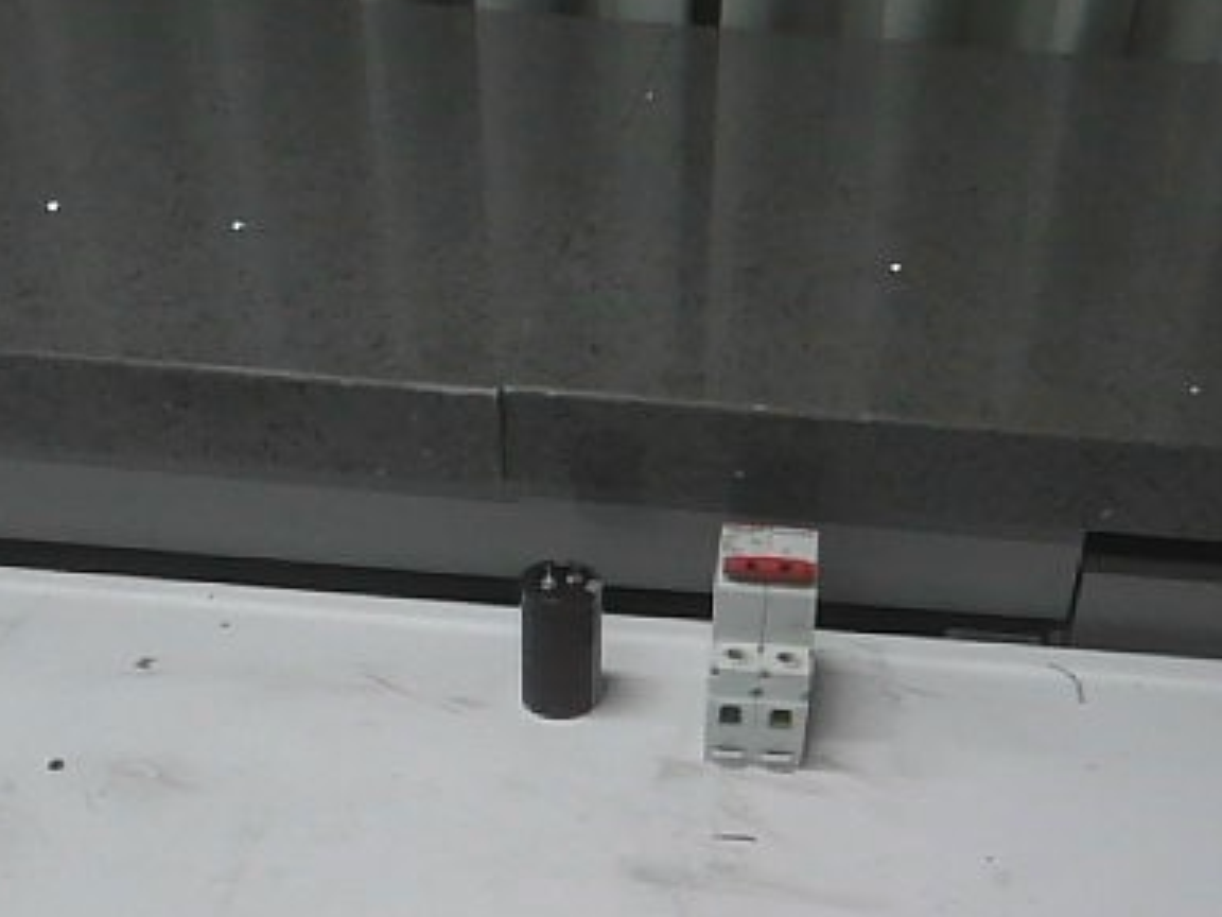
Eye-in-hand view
From the camera's view, which side of the breaker should I push, left or right, to slide it away from the cylinder at pixel column 555, row 590?
A. right B. left
Answer: B. left
Suppose the cylinder at pixel column 555, row 590 and the breaker trade spots. Would the cylinder at pixel column 555, row 590 then be the one farther left in the image?
A. no B. yes
Answer: A. no
